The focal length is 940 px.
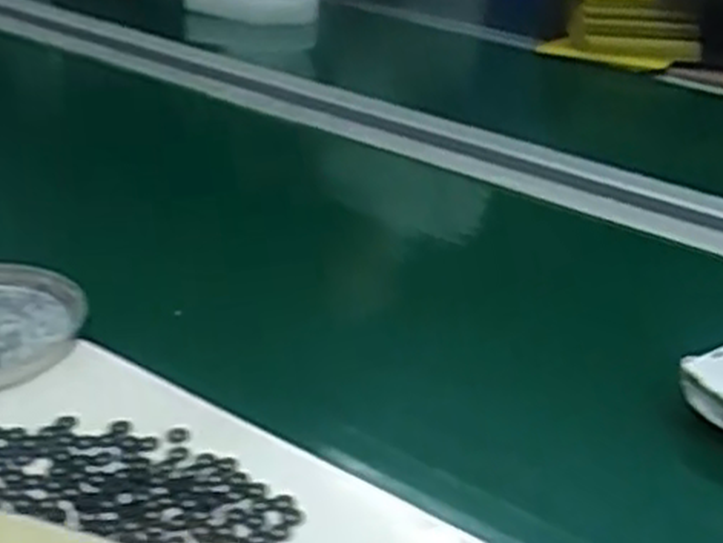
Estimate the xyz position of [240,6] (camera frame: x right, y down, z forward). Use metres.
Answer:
(-0.170, -0.377, 1.350)

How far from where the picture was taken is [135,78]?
1.16 metres

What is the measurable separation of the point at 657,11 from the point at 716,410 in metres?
0.94

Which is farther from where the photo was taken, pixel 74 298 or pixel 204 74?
pixel 204 74

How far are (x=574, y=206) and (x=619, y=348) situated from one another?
0.72 meters

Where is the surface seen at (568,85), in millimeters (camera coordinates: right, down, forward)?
(328, -295, 1448)

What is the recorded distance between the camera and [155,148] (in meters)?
1.36

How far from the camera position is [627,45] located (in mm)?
1324

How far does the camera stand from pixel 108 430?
48.7 centimetres

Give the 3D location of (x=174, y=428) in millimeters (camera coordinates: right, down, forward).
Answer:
(-93, 79, 487)

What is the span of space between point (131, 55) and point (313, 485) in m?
0.78

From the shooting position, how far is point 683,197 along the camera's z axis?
2.670 feet

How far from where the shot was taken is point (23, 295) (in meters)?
0.59

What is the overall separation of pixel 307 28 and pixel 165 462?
3.784 feet

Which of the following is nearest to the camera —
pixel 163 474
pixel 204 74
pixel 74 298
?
pixel 163 474

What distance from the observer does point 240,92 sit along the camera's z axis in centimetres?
104.6

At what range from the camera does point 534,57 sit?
1.40 metres

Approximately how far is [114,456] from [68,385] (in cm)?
6.1

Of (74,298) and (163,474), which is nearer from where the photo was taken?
(163,474)

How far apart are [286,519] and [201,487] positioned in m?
0.05

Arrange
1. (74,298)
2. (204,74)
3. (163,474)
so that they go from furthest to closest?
(204,74) > (74,298) > (163,474)

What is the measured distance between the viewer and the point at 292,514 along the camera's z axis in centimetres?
43.7

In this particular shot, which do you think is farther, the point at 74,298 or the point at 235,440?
the point at 74,298
